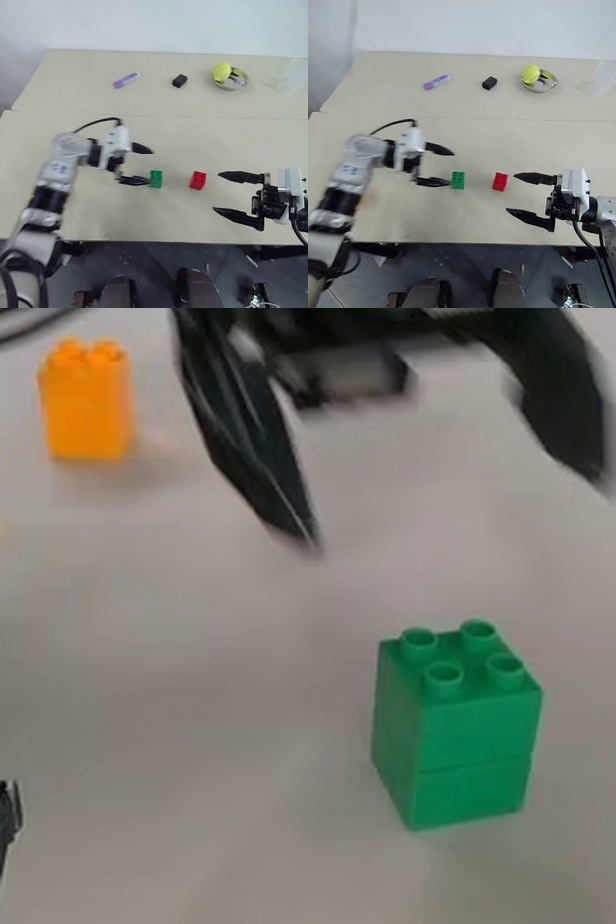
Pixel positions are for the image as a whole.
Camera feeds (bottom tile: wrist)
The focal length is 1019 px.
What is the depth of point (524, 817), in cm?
25.5
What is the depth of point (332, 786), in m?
0.26
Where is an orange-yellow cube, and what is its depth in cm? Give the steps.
Position in the image: (83, 399)
Edges: (79, 341), (94, 466)
Size in pixels = sqrt((94 - 79)^2 + (466 - 341)^2) = 126 px
Real size ≈ 4.9 cm
Depth = focal length * real size / size in pixels = 1019 * 4.9 / 126 = 39.6 cm
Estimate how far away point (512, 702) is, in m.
0.23
